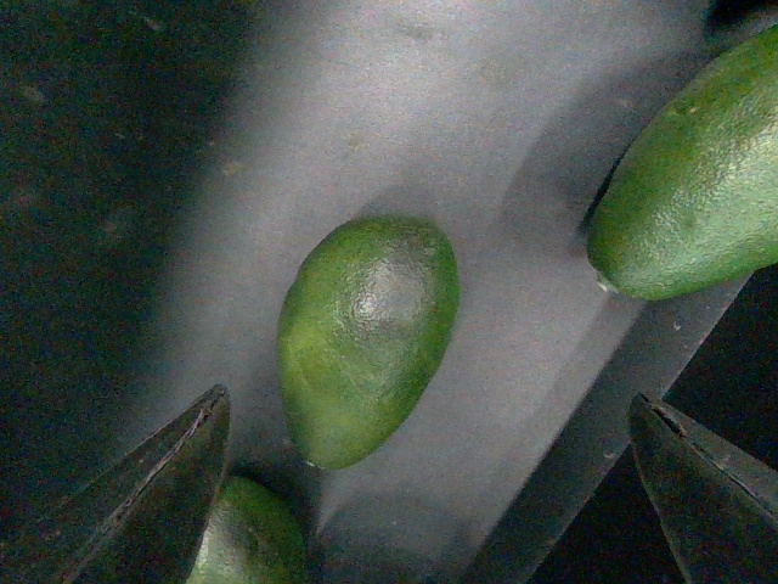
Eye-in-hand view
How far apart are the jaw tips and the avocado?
Approximately 0.044 meters.
